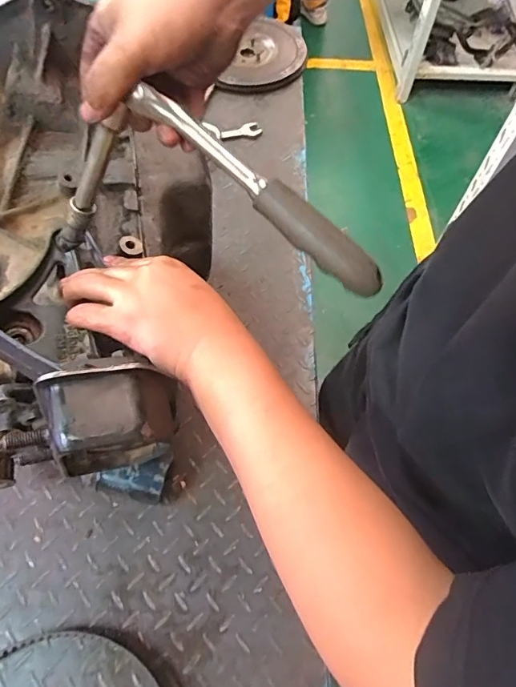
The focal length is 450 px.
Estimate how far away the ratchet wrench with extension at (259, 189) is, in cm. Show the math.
Edge pixels: (77, 189), (382, 281)
Real size ≈ 23.8 cm
Apparent size = √((382 - 77)² + (281 - 189)²) = 319 px
Depth = focal length · real size / apparent size = 450 · 23.8 / 319 = 33.6 cm
